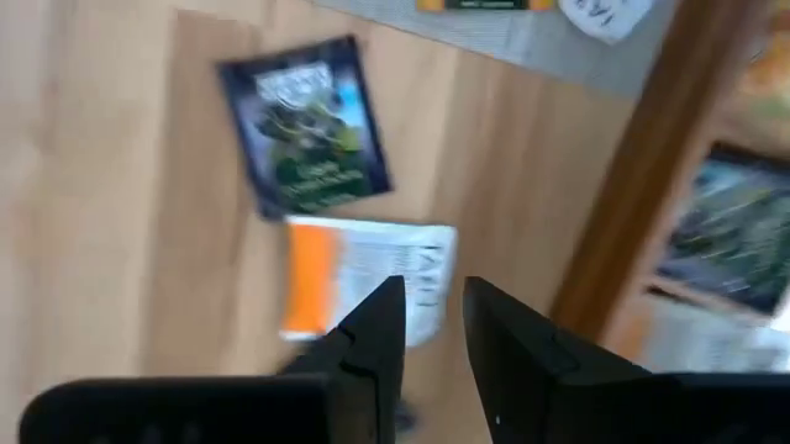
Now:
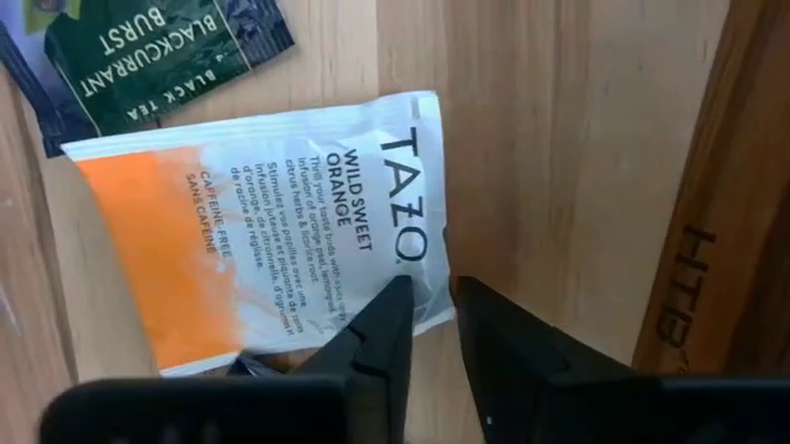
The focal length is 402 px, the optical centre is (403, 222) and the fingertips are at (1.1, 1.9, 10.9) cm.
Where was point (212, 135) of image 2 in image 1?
[349, 223]
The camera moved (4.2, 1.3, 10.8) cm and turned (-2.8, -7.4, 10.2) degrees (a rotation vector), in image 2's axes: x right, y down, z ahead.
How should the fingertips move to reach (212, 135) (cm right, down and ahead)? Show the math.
In image 1: (349, 223)
Lens distortion: small
With the camera's turn undone = (349, 223) rotated by (2.8, 7.4, -10.2) degrees = (400, 208)
Disparity in x = 400 − 212 = 188 px
Pixels from centre = 400 − 403 = -3 px
Depth = (focal length × move right − pixels from centre × move ahead) ÷ disparity = (402 × 4.2 − (-3) × 10.8) ÷ 188 = (1688.4 − (-32.4)) ÷ 188 = 1720.8 ÷ 188 = 9.2 cm
Right of the camera = (x − centre x) × depth ÷ focal length = (212 − 403) × 9.2 ÷ 402 = -4.4 cm
Down from the camera = (y − centre y) × depth ÷ focal length = (135 − 222) × 9.2 ÷ 402 = -2.0 cm
Offset = (right, down, depth) − fingertips = (-4.4, -2.0, 9.2) − (1.1, 1.9, 10.9) = (-5.5, -3.9, -1.7) cm
Would the fingertips close on that exact spot? no
